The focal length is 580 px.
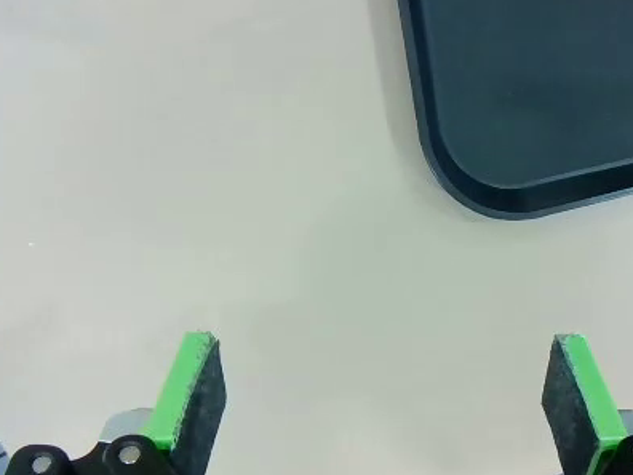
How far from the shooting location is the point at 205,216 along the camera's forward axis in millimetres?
302

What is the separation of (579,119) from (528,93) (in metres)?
0.036

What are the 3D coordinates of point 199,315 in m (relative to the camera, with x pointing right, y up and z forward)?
(-0.068, -0.045, 0.324)

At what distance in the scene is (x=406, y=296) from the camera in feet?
1.076

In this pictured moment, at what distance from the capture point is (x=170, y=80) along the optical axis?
0.899 ft

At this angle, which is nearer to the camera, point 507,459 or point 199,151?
point 199,151

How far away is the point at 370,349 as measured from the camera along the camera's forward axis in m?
0.340

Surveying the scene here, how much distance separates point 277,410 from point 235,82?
201mm

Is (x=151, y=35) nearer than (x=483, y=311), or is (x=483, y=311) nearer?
(x=151, y=35)

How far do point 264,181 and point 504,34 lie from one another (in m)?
0.146

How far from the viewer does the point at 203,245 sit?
30.8cm

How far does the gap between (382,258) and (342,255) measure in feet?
0.074

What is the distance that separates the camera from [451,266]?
1.059ft

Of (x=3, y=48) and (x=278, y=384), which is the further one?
(x=278, y=384)

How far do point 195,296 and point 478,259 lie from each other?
6.40 inches

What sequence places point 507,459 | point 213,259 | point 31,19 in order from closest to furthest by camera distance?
point 31,19
point 213,259
point 507,459

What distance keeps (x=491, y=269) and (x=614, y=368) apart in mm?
138

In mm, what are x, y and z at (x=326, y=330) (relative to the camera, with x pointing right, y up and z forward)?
(6, -54, 333)

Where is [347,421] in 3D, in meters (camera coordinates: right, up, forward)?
(0.018, -0.119, 0.361)

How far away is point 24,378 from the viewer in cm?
33.6

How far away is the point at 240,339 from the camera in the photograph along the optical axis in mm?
332

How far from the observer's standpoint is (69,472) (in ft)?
0.315

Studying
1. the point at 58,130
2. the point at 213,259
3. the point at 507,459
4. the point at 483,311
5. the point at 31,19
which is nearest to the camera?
the point at 31,19
